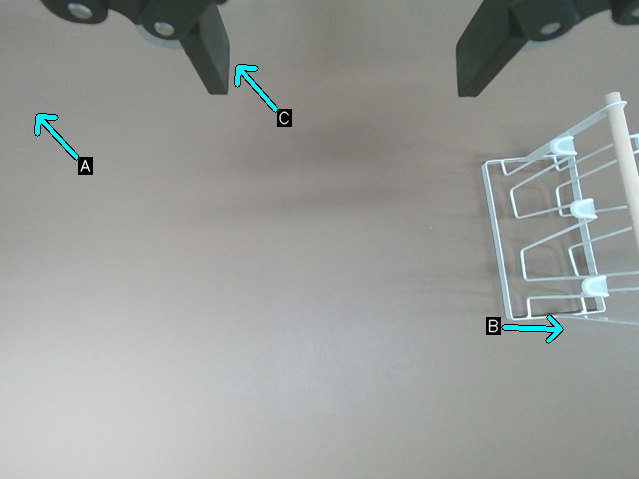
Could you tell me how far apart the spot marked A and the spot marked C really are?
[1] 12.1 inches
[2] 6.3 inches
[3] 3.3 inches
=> [1]
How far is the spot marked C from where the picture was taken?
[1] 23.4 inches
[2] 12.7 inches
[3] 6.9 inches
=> [1]
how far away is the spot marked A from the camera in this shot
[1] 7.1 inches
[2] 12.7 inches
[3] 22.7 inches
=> [3]
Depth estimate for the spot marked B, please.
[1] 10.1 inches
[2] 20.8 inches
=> [2]
